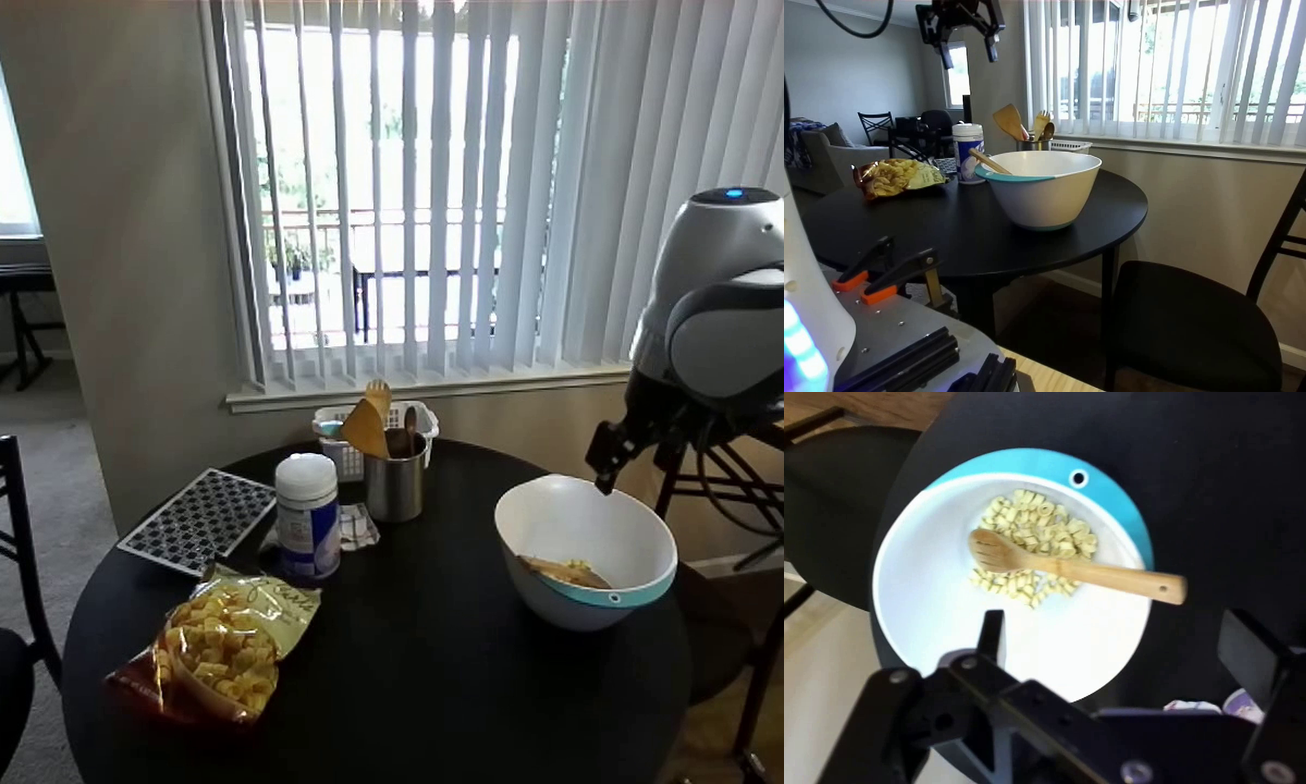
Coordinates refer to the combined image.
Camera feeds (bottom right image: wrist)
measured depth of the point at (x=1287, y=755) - 2.8 inches
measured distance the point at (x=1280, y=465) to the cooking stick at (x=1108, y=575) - 10.1 inches
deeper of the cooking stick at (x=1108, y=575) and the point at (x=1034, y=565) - the point at (x=1034, y=565)
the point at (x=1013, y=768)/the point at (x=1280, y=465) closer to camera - the point at (x=1013, y=768)
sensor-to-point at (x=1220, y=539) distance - 20.4 inches
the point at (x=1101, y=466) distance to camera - 19.1 inches
